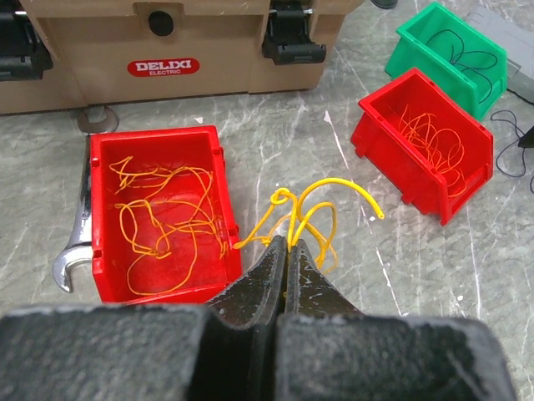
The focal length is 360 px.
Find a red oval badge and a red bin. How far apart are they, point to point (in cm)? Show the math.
Red oval badge: at (168, 67), depth ≈ 41.6 cm
Red bin: at (436, 179), depth ≈ 40.9 cm
Gap across the image ≈ 33.4 cm
Depth gap = 41.6 − 40.9 = 0.7 cm
Total distance = √(gap across the image² + depth gap²) = √(33.4² + 0.7²) = 33.4 cm
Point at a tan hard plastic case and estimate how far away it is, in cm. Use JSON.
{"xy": [98, 37], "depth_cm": 35.3}
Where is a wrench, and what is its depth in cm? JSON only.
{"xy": [75, 255], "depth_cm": 36.0}
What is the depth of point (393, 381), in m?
0.030
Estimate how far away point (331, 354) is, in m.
0.032
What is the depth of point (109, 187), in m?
0.340
